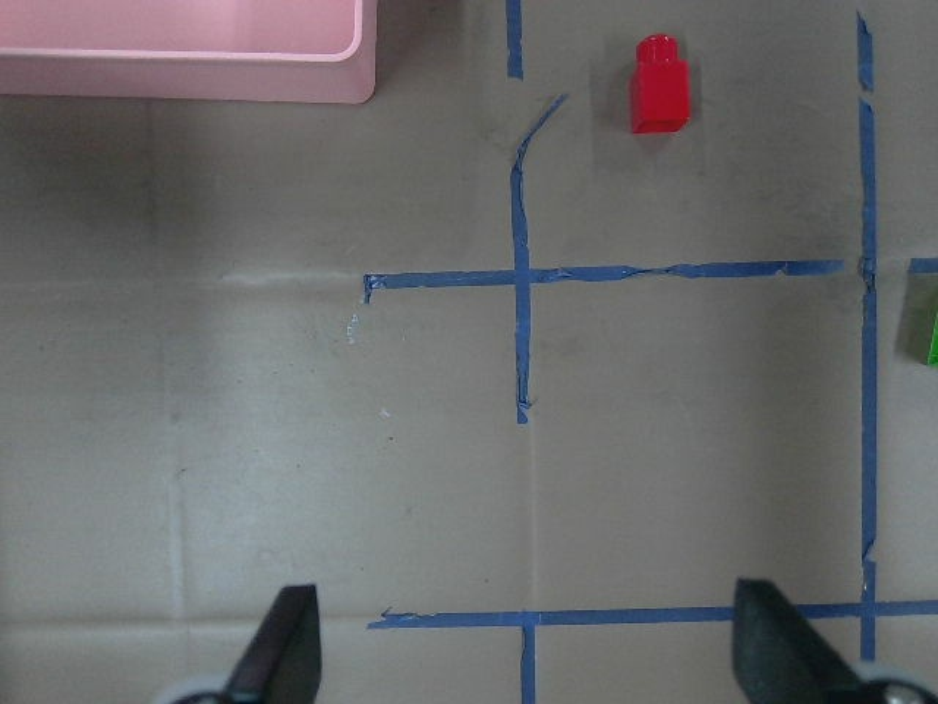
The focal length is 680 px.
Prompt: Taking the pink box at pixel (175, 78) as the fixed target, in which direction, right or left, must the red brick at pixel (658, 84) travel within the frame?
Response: left

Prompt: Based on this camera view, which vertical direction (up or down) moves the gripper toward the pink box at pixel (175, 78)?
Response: up

